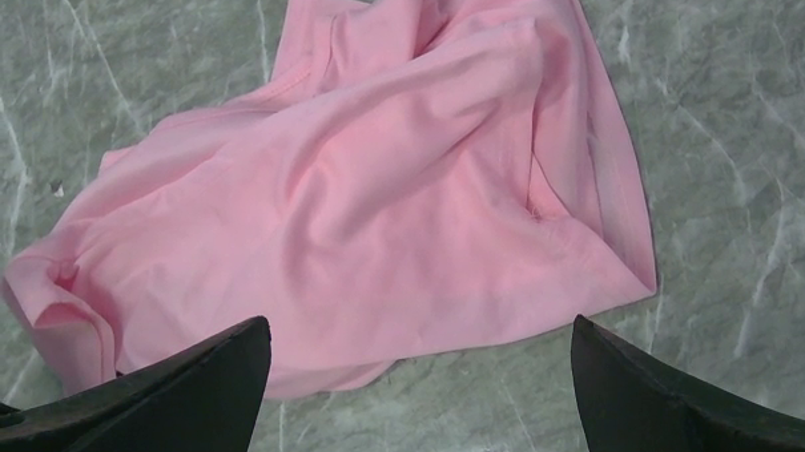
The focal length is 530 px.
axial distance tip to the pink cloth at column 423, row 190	146 millimeters
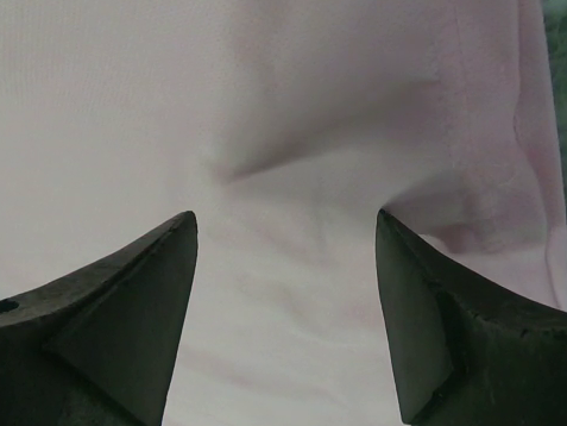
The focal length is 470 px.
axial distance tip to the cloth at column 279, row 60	27 millimeters
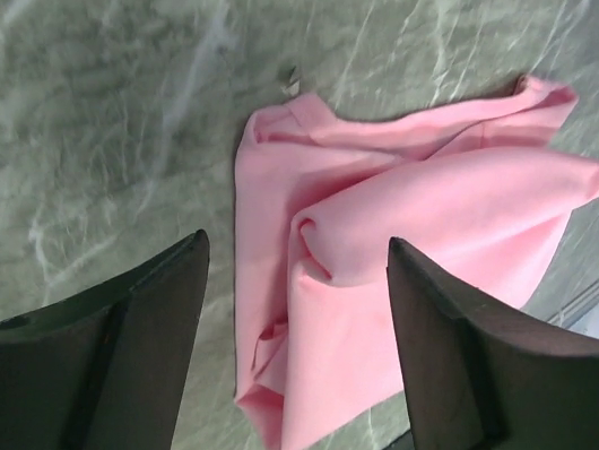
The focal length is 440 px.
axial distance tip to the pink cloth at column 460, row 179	70 millimeters
